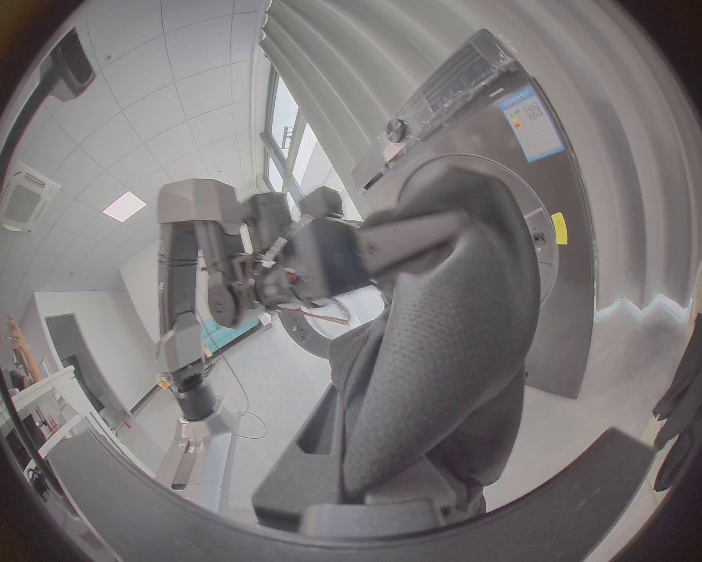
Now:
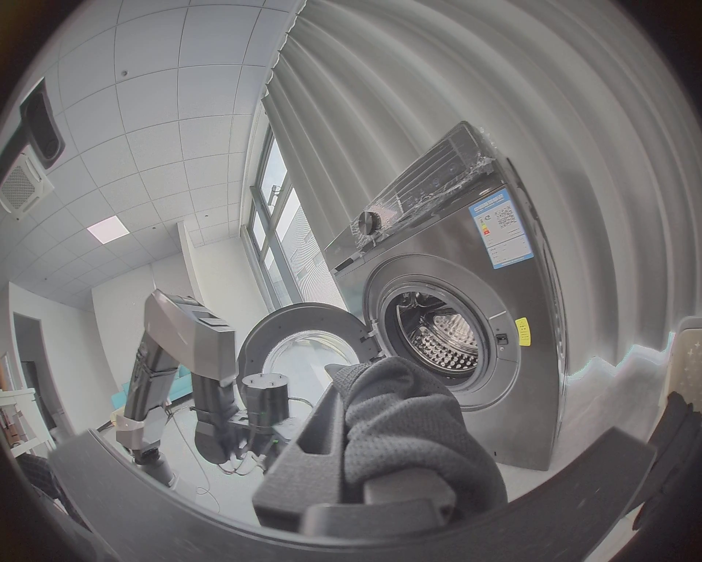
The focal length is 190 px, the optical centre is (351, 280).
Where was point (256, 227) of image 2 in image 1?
[271, 174]
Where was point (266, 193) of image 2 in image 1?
[278, 137]
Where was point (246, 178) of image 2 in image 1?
[255, 125]
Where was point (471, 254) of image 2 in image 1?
[504, 149]
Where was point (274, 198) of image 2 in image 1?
[287, 141]
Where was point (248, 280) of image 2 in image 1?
hidden
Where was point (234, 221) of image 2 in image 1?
[248, 172]
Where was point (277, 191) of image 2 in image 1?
[290, 132]
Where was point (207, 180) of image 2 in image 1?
[214, 136]
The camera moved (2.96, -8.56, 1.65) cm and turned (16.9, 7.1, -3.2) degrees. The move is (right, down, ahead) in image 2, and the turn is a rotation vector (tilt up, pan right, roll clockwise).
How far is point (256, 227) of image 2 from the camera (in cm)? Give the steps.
Match in image 1: (271, 174)
Lens distortion: too large to triangulate
Depth ~ 342.7 cm
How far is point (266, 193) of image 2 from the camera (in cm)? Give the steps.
Match in image 1: (278, 137)
Lens distortion: too large to triangulate
Depth ~ 263.4 cm
